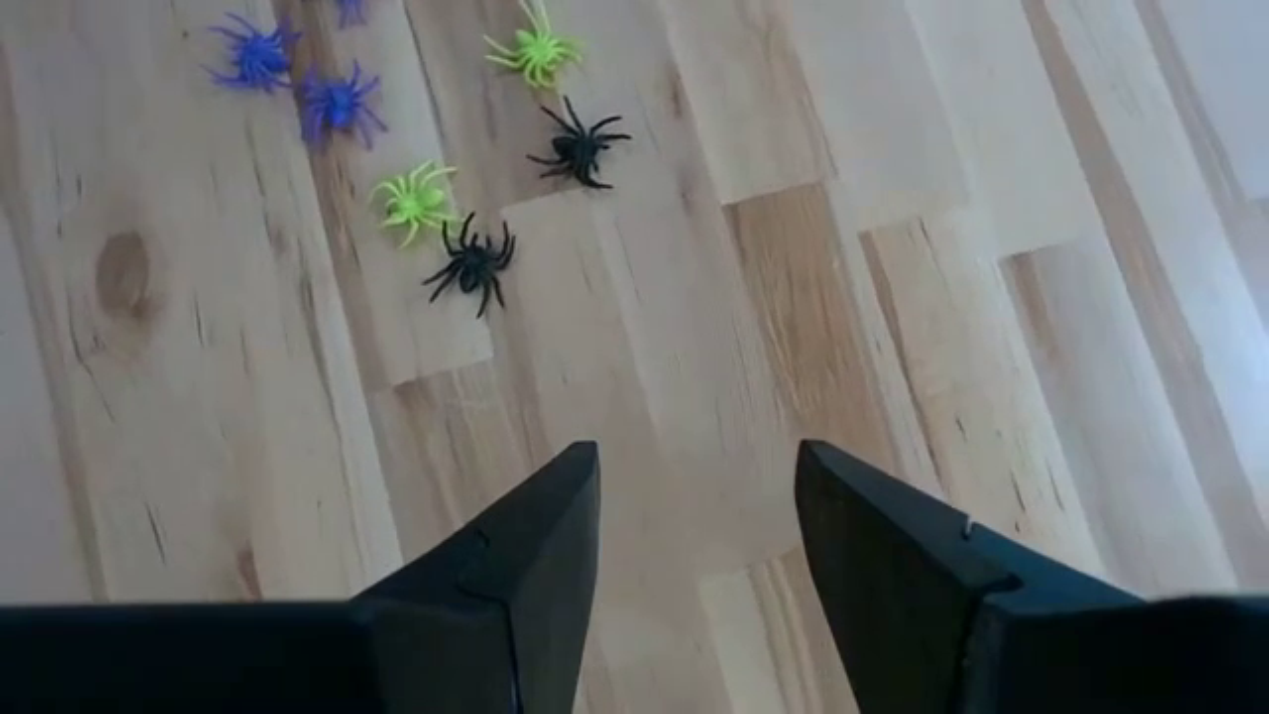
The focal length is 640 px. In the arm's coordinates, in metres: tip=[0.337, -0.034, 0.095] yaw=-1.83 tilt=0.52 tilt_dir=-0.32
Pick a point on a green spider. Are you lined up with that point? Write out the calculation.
Green spider: pixel (417, 205)
Where the gripper would land: (670, 463)
Offset right in the image ~ -0.087 m
Offset up in the image ~ 0.087 m
Image right, in the arm's axes = (cos(yaw), sin(yaw)) = (cos(-1.83), sin(-1.83)) = (-0.256, -0.967)
Image up, in the arm's axes = (-sin(yaw), cos(yaw)) = (0.967, -0.256)
Move = offset right * image right + offset up * image up = -0.087 * (-0.256, -0.967) + 0.087 * (0.967, -0.256) = (0.106, 0.062) m
New position = tip + move = (0.337, -0.034) + (0.106, 0.062) = (0.443, 0.028) m
Distance to move = sqrt(0.106**2 + 0.062**2) = 0.123 m
Lined up (within 0.02 m)? 0.123 >= 0.02, so no
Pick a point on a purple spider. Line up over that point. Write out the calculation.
Purple spider: pixel (332, 98)
Where the gripper would land: (670, 463)
Offset right in the image ~ -0.118 m
Offset up in the image ~ 0.125 m
Image right, in the arm's axes = (cos(yaw), sin(yaw)) = (cos(-1.83), sin(-1.83)) = (-0.256, -0.967)
Image up, in the arm's axes = (-sin(yaw), cos(yaw)) = (0.967, -0.256)
Move = offset right * image right + offset up * image up = -0.118 * (-0.256, -0.967) + 0.125 * (0.967, -0.256) = (0.151, 0.082) m
New position = tip + move = (0.337, -0.034) + (0.151, 0.082) = (0.488, 0.048) m
Distance to move = sqrt(0.151**2 + 0.082**2) = 0.172 m
Lined up to begin with (within 0.02 m)? 0.172 >= 0.02, so no
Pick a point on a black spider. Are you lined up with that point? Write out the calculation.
Black spider: pixel (579, 145)
Where the gripper would land: (670, 463)
Offset right in the image ~ -0.032 m
Offset up in the image ~ 0.109 m
Image right, in the arm's axes = (cos(yaw), sin(yaw)) = (cos(-1.83), sin(-1.83)) = (-0.256, -0.967)
Image up, in the arm's axes = (-sin(yaw), cos(yaw)) = (0.967, -0.256)
Move = offset right * image right + offset up * image up = -0.032 * (-0.256, -0.967) + 0.109 * (0.967, -0.256) = (0.114, 0.003) m
New position = tip + move = (0.337, -0.034) + (0.114, 0.003) = (0.451, -0.031) m
Distance to move = sqrt(0.114**2 + 0.003**2) = 0.114 m
Lined up (within 0.02 m)? 0.114 >= 0.02, so no
